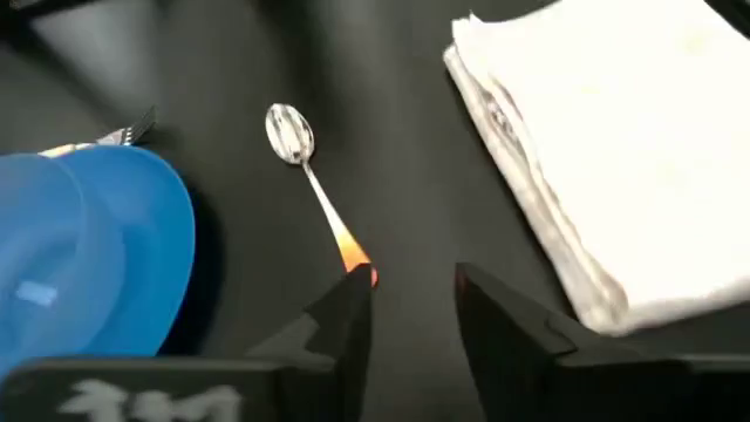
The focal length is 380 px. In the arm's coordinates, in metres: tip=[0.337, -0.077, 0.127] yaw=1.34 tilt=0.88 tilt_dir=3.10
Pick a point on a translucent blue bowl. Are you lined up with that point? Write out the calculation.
Translucent blue bowl: pixel (61, 236)
Going straight down, the gripper lands at: (443, 351)
Gap right in the picture ≈ -0.305 m
Gap up in the picture ≈ 0.095 m
Picture right, in the arm's axes = (cos(yaw), sin(yaw)) = (cos(1.34), sin(1.34)) = (0.229, 0.973)
Picture up, in the arm's axes = (-sin(yaw), cos(yaw)) = (-0.973, 0.229)
Move = gap right × picture right + gap up × picture up = -0.305 × (0.229, 0.973) + 0.095 × (-0.973, 0.229) = (-0.162, -0.275) m
New position = tip + move = (0.337, -0.077) + (-0.162, -0.275) = (0.175, -0.352) m
Distance to move = √((-0.162)² + (-0.275)²) = 0.319 m
Lined up (within 0.02 m)? 0.319 ≥ 0.02, so no
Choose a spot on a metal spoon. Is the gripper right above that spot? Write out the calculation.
Metal spoon: pixel (287, 128)
Going straight down, the gripper lands at: (443, 351)
Gap right in the picture ≈ -0.108 m
Gap up in the picture ≈ 0.167 m
Picture right, in the arm's axes = (cos(yaw), sin(yaw)) = (cos(1.34), sin(1.34)) = (0.229, 0.973)
Picture up, in the arm's axes = (-sin(yaw), cos(yaw)) = (-0.973, 0.229)
Move = gap right × picture right + gap up × picture up = -0.108 × (0.229, 0.973) + 0.167 × (-0.973, 0.229) = (-0.187, -0.067) m
New position = tip + move = (0.337, -0.077) + (-0.187, -0.067) = (0.150, -0.144) m
Distance to move = √((-0.187)² + (-0.067)²) = 0.199 m
Lined up (within 0.02 m)? 0.199 ≥ 0.02, so no
